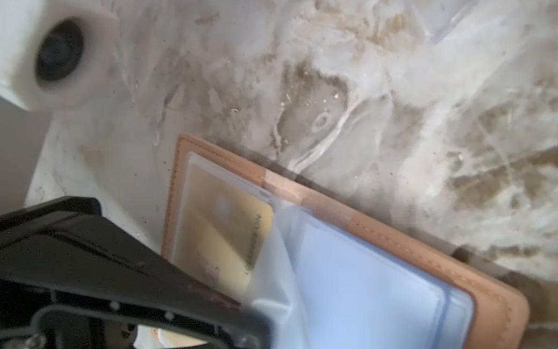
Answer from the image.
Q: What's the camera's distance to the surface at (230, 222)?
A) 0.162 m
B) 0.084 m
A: A)
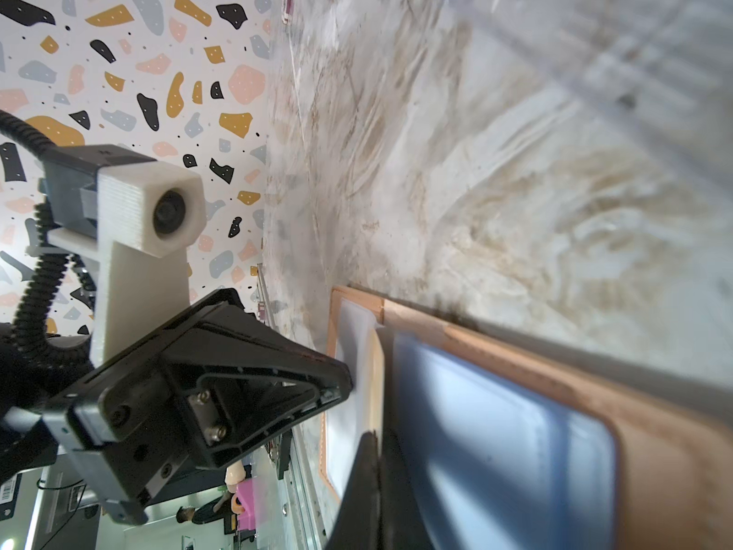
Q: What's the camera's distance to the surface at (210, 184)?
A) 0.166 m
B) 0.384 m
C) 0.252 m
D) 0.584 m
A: D)
